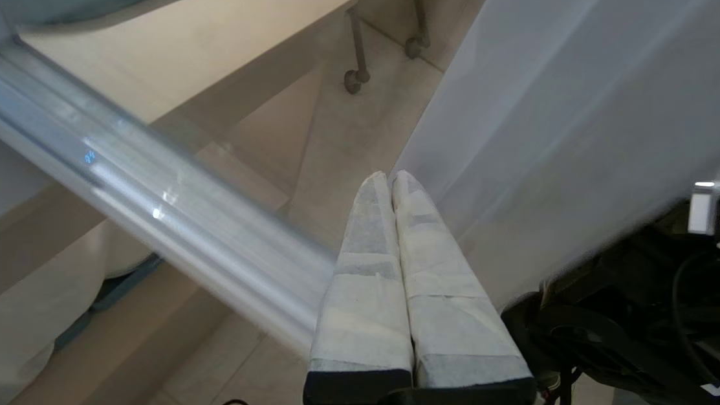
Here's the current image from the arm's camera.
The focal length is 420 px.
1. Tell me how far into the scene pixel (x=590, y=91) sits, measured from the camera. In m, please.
0.155 m from the camera.
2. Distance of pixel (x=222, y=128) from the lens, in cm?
50.2 cm.
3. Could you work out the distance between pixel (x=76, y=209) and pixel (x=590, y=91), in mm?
They're about 398 mm apart.
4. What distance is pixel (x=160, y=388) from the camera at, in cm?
About 102.3 cm from the camera.
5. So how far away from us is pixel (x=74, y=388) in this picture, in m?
I'd estimate 0.656 m.
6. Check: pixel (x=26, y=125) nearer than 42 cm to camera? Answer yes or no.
Yes.
